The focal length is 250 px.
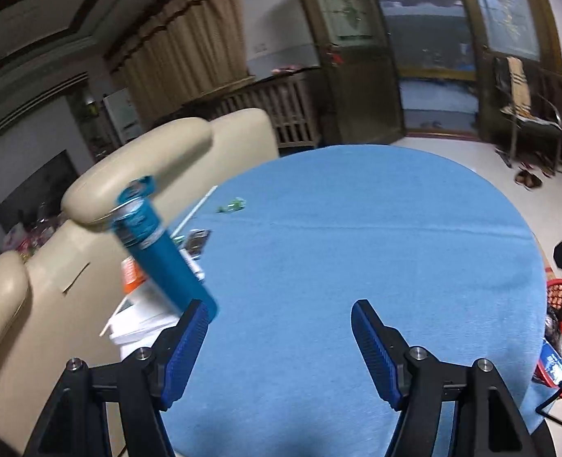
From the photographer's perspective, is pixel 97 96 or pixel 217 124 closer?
pixel 217 124

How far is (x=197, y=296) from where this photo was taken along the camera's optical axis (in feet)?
1.073

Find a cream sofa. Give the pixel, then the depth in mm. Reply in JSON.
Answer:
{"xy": [94, 187], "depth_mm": 475}

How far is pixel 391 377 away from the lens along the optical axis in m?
0.065

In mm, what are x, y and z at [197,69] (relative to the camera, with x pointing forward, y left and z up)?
(2690, 1078, 2105)

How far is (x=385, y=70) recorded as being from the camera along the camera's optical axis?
1834 millimetres

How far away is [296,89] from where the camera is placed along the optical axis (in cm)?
188.1

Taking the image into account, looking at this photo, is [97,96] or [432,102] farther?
[97,96]

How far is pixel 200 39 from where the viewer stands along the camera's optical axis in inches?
93.72

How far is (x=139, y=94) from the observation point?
3.264 metres

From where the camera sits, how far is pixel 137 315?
1.135 ft

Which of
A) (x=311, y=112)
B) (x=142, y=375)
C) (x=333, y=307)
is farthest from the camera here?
(x=311, y=112)

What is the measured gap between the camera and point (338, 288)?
0.355 m

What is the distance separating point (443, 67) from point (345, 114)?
4.559 ft

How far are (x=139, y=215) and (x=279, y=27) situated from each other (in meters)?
2.809

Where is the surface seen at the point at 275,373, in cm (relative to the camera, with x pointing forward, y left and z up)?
(27.3, 0.6, -17.7)

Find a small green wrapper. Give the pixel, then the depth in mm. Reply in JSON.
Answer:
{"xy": [233, 205], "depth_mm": 639}

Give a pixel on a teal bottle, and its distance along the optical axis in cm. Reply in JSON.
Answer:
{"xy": [160, 250], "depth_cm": 27.0}

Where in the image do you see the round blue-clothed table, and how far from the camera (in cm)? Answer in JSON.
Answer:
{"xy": [360, 252], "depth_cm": 39.9}

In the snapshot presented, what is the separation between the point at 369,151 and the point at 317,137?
1563mm

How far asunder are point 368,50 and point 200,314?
2.345 m
